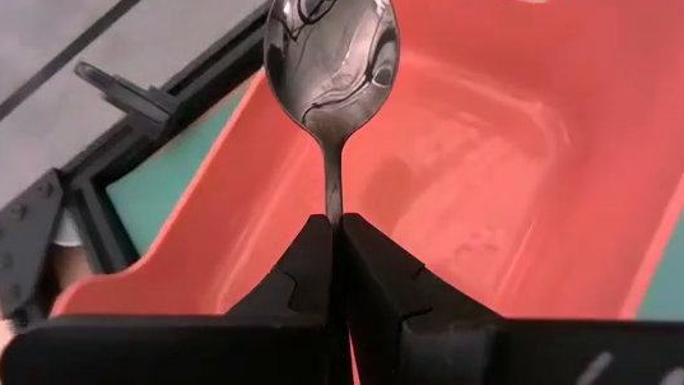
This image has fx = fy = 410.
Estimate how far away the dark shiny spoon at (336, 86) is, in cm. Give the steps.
Actual span ≈ 3.6 cm
Edge pixels: (265, 62), (384, 102)
Span in pixels = √((384 - 265)² + (102 - 62)²) = 126 px
Depth = focal length · actual span / span in pixels = 410 · 3.6 / 126 = 11.7 cm
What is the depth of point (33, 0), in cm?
175.4
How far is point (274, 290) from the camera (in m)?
0.066
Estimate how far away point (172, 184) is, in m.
0.237
